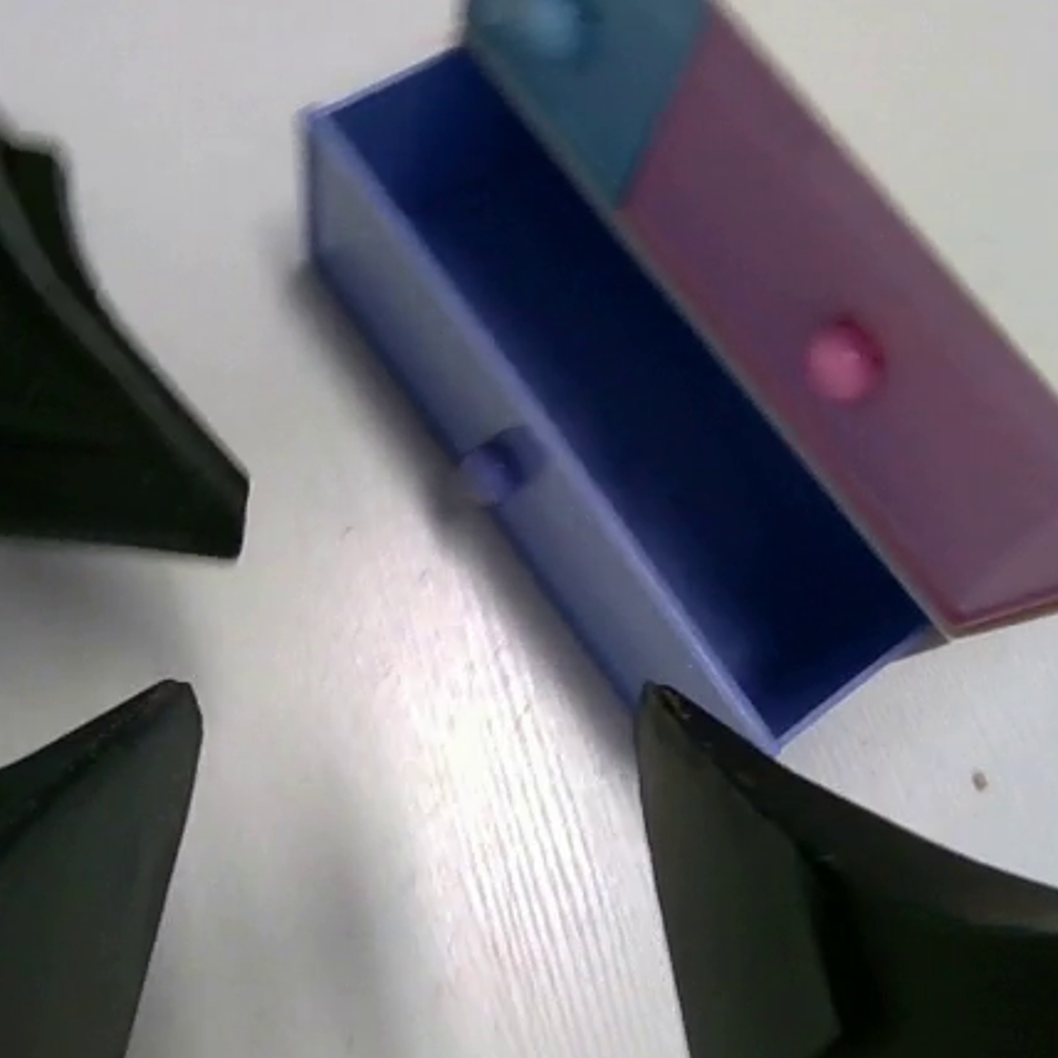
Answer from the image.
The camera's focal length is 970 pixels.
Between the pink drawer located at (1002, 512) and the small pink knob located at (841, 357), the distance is 5 centimeters.
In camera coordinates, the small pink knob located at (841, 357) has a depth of 23 centimeters.
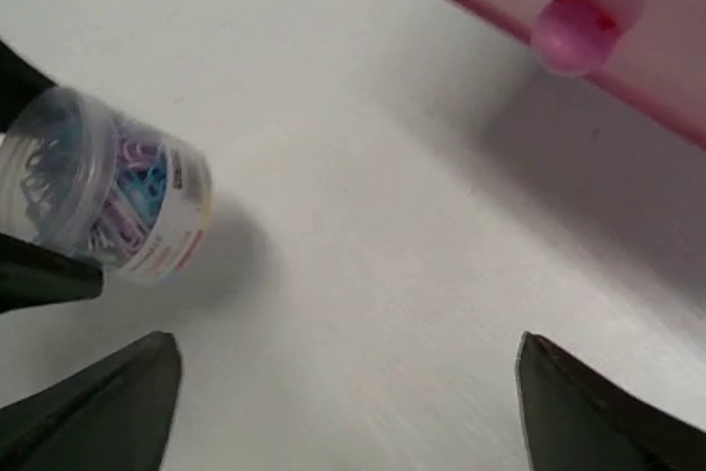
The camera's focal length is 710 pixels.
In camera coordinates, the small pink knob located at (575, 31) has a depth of 16 centimeters.
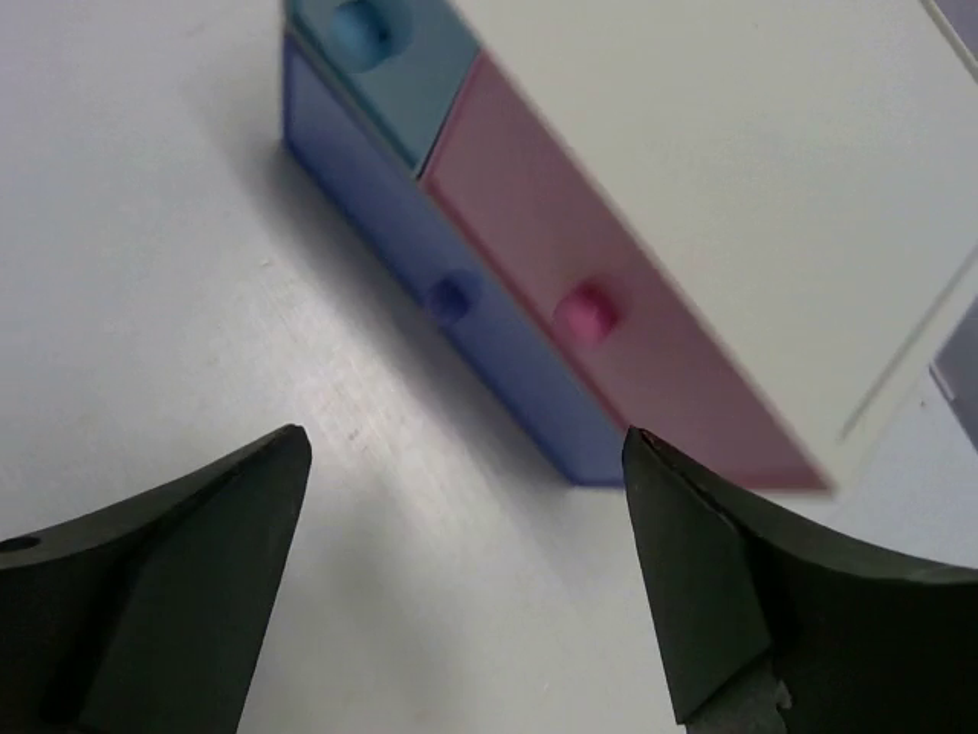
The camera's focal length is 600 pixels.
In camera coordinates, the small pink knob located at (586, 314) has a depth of 18 centimeters.
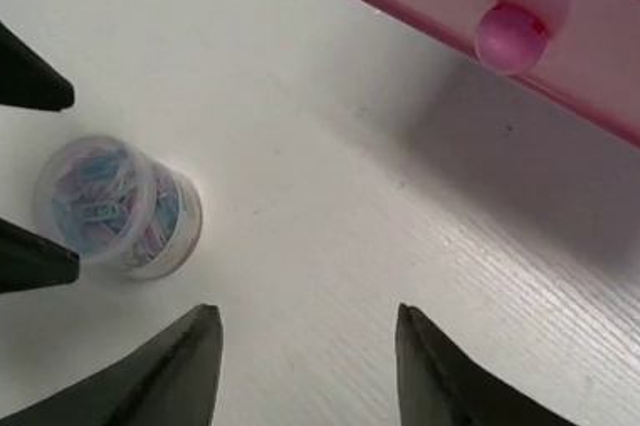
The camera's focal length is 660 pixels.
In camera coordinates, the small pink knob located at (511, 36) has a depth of 17 centimeters.
